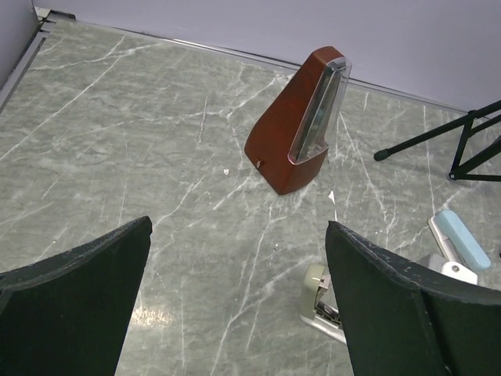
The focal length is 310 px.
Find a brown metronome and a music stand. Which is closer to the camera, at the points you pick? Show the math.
Brown metronome: at (286, 146), depth ≈ 42.0 cm
Music stand: at (459, 170), depth ≈ 56.9 cm
Depths: 42.0 < 56.9
Closer to the camera: brown metronome
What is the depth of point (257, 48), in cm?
63.2
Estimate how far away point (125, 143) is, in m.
0.453
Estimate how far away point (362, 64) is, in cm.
66.2
